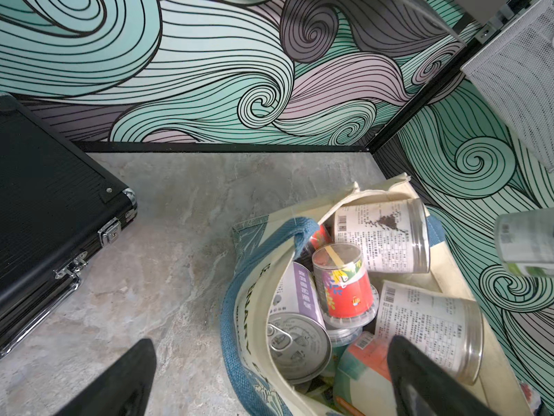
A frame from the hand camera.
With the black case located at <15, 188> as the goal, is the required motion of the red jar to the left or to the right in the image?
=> Left
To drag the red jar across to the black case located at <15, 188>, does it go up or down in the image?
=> Up
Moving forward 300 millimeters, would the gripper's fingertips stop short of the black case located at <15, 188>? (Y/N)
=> N
